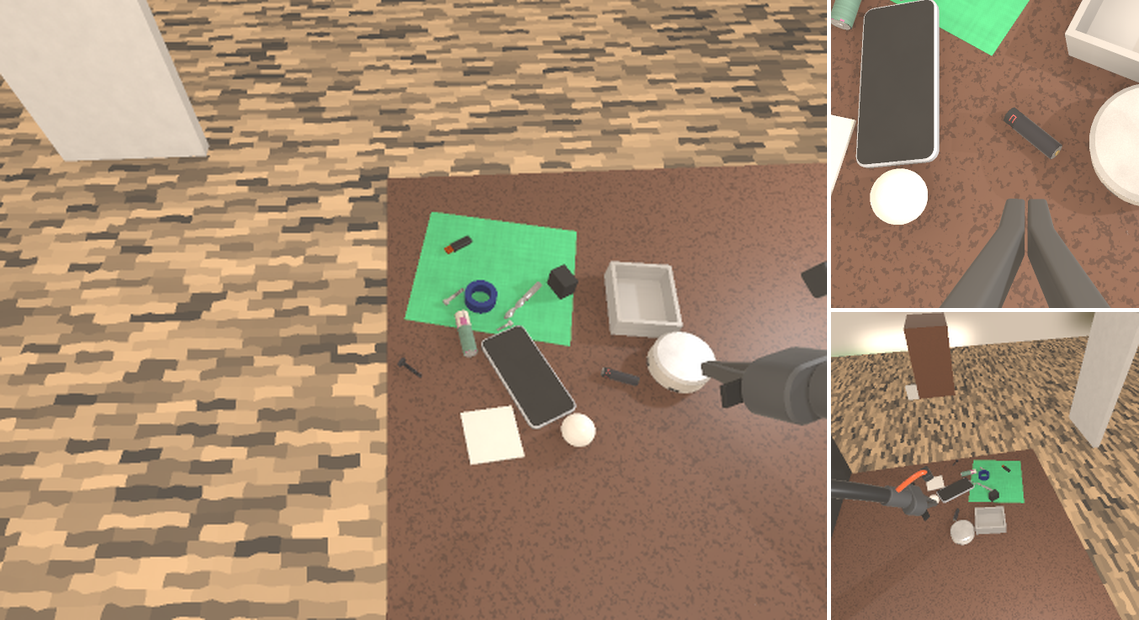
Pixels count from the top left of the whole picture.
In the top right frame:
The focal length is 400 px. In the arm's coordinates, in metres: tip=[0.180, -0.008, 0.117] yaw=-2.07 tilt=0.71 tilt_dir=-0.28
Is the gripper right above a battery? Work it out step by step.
Battery: at (1032, 133)
Going straight down, the gripper lands at: (1061, 223)
Error right in the picture ≈ -0.020 m
Error up in the picture ≈ 0.066 m
Picture right, in the arm's axes = (cos(yaw), sin(yaw)) = (cos(-2.07), sin(-2.07)) = (-0.479, -0.878)
Picture up, in the arm's axes = (-sin(yaw), cos(yaw)) = (0.878, -0.479)
Move = error right × picture right + error up × picture up = -0.020 × (-0.479, -0.878) + 0.066 × (0.878, -0.479) = (0.068, -0.014) m
New position = tip + move = (0.180, -0.008) + (0.068, -0.014) = (0.248, -0.022) m
Distance to move = √(0.068² + (-0.014)²) = 0.069 m
Lined up (within 0.02 m)? 0.069 ≥ 0.02, so no
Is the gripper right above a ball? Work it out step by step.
Ball: at (898, 196)
Going straight down, the gripper lands at: (1061, 223)
Error right in the picture ≈ -0.113 m
Error up in the picture ≈ 0.017 m
Picture right, in the arm's axes = (cos(yaw), sin(yaw)) = (cos(-2.07), sin(-2.07)) = (-0.479, -0.878)
Picture up, in the arm's axes = (-sin(yaw), cos(yaw)) = (0.878, -0.479)
Move = error right × picture right + error up × picture up = -0.113 × (-0.479, -0.878) + 0.017 × (0.878, -0.479) = (0.069, 0.091) m
New position = tip + move = (0.180, -0.008) + (0.069, 0.091) = (0.249, 0.083) m
Distance to move = √(0.069² + 0.091²) = 0.114 m
Lined up (within 0.02 m)? 0.114 ≥ 0.02, so no
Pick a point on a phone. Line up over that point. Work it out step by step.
Phone: at (899, 86)
Going straight down, the gripper lands at: (1061, 223)
Error right in the picture ≈ -0.139 m
Error up in the picture ≈ 0.115 m
Picture right, in the arm's axes = (cos(yaw), sin(yaw)) = (cos(-2.07), sin(-2.07)) = (-0.479, -0.878)
Picture up, in the arm's axes = (-sin(yaw), cos(yaw)) = (0.878, -0.479)
Move = error right × picture right + error up × picture up = -0.139 × (-0.479, -0.878) + 0.115 × (0.878, -0.479) = (0.168, 0.067) m
New position = tip + move = (0.180, -0.008) + (0.168, 0.067) = (0.348, 0.059) m
Distance to move = √(0.168² + 0.067²) = 0.181 m
Lined up to begin with (within 0.02 m)? 0.181 ≥ 0.02, so no
